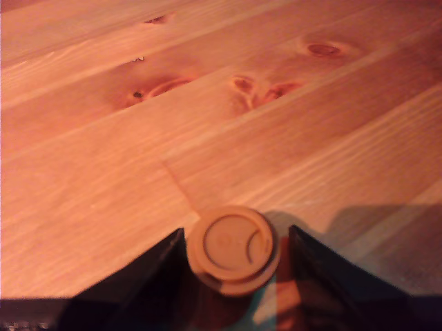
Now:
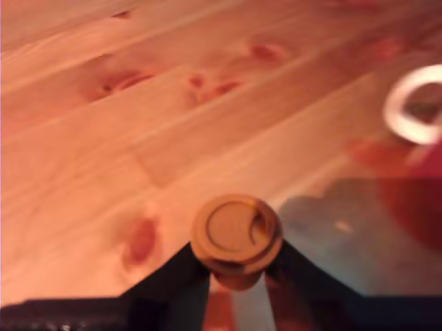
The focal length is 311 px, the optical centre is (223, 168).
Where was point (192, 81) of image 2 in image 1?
[239, 83]
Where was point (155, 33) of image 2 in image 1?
[193, 36]
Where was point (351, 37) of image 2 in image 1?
[431, 31]
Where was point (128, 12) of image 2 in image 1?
[163, 17]
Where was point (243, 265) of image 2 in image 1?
moved
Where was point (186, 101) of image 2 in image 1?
[233, 107]
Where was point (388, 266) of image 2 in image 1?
out of view
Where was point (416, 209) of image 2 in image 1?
out of view
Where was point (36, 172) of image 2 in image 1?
[46, 193]
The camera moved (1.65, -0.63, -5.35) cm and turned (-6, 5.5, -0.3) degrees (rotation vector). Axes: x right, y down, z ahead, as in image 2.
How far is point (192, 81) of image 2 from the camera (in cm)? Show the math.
Same point in image 1: (239, 83)
Lens distortion: small
With the camera's turn undone = (239, 83) rotated by (6, -5.5, 0.3) degrees = (210, 47)
Shift in y = 47 - 81 = -34 px
Pixels from centre = 47 - 168 = -121 px
Depth = (focal length · move down - pixels from centre · move ahead) / shift = (311 · (-0.63) - (-121) · (-5.35)) / (-34) = (-195.93 - 647.35) / (-34) = -843.28 / (-34) = 24.8 cm
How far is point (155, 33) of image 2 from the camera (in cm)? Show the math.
Same point in image 1: (193, 36)
Lens distortion: small
With the camera's turn undone = (193, 36) rotated by (6, -5.5, 0.3) degrees = (161, -7)
Shift in y = -7 - 33 = -40 px
Pixels from centre = -7 - 168 = -175 px
Depth = (focal length · move down - pixels from centre · move ahead) / shift = (311 · (-0.63) - (-175) · (-5.35)) / (-40) = (-195.93 - 936.25) / (-40) = -1132.18 / (-40) = 28.3 cm
